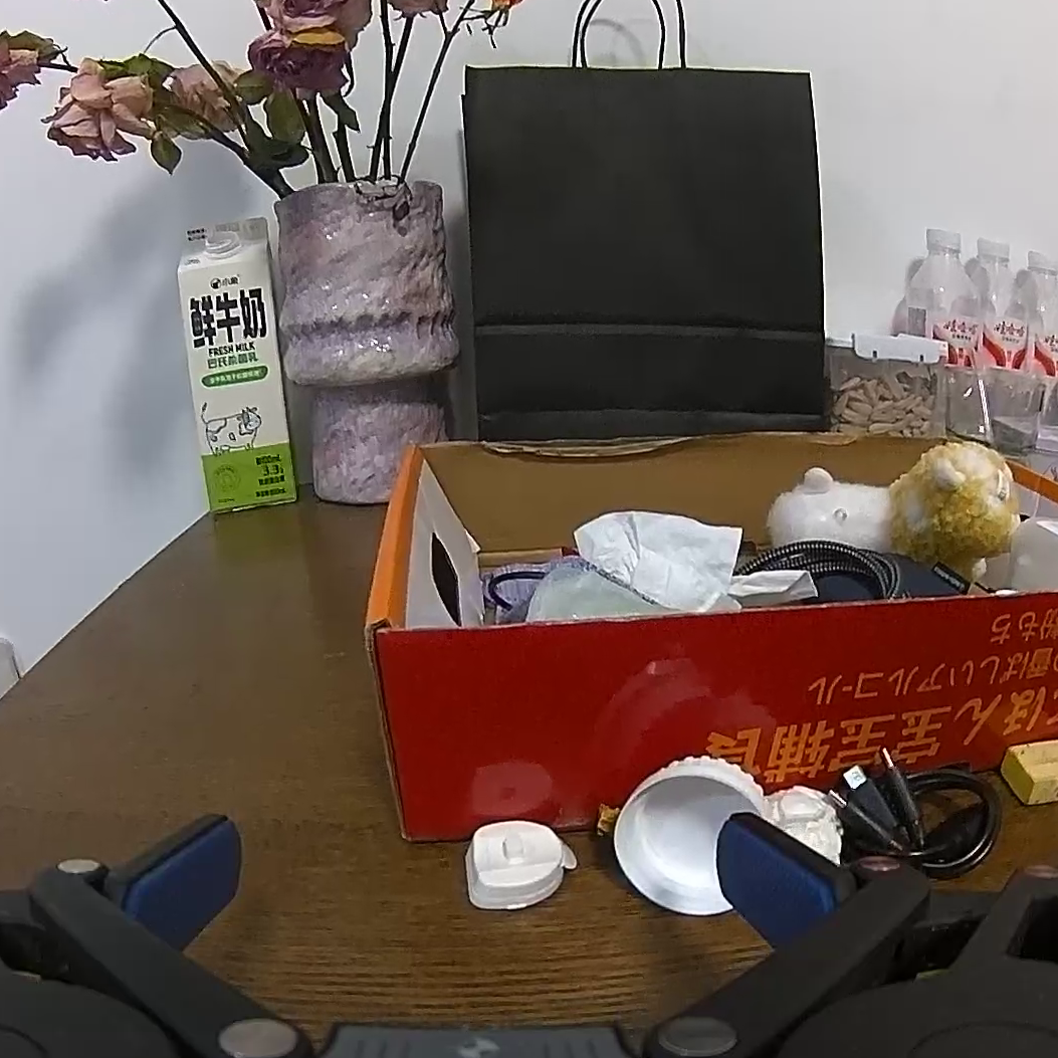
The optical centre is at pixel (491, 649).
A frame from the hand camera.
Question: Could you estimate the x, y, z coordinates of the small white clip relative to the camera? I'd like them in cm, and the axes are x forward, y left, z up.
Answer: [19.9, -0.9, -6.3]

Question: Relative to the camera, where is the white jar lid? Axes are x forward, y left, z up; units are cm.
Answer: [18.5, -4.9, -5.2]

